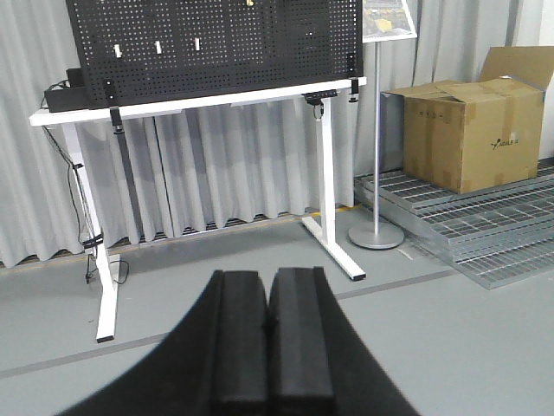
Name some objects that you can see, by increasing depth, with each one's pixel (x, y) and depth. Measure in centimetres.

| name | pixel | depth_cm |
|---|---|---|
| black pegboard | [151, 50] | 139.6 |
| black box | [67, 99] | 140.1 |
| white table | [107, 266] | 181.9 |
| metal wire grate | [501, 236] | 193.2 |
| cardboard box | [460, 138] | 202.7 |
| metal sign stand | [374, 235] | 217.3 |
| grey curtain | [193, 169] | 224.3 |

